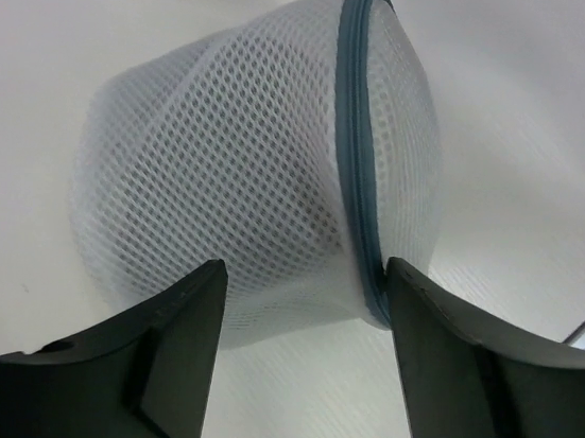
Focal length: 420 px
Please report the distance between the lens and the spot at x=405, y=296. 120 millimeters
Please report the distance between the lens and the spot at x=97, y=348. 72 millimeters
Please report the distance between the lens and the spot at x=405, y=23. 349 millimeters
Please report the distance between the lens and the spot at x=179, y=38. 342 millimeters
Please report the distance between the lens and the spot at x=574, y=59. 347 millimeters
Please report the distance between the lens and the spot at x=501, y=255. 314 millimeters
